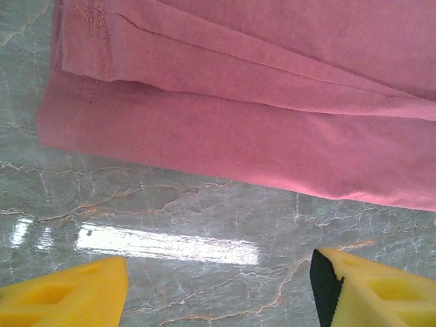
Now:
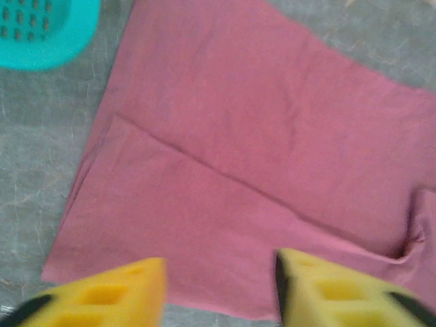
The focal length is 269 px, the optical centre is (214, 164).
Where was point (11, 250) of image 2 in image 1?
[11, 121]
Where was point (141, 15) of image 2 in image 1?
out of view
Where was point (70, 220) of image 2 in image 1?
[82, 73]
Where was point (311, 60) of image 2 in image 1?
out of view
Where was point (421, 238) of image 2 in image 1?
out of view
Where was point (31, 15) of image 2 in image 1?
out of view
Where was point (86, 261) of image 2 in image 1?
[118, 131]
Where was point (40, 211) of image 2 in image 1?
[34, 61]
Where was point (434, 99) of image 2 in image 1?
out of view
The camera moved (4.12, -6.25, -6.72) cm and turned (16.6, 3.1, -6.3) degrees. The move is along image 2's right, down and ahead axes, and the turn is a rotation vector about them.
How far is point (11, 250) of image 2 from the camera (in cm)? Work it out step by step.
Same point in image 1: (11, 121)
Lens distortion: small
Without the rotation = (11, 121) rotated by (-16.6, -3.1, 6.3) degrees = (-7, 176)
Shift in y = 176 - 250 = -74 px
Pixels from centre = 176 - 164 = 12 px
Depth = (focal length · move down - pixels from centre · move ahead) / shift = (269 · (-6.25) - 12 · (-6.72)) / (-74) = (-1681.25 - (-80.64)) / (-74) = -1600.61 / (-74) = 21.6 cm
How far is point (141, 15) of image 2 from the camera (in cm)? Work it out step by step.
Same point in image 1: out of view, so can't triangulate
Depth by eye ≈ 24.6 cm
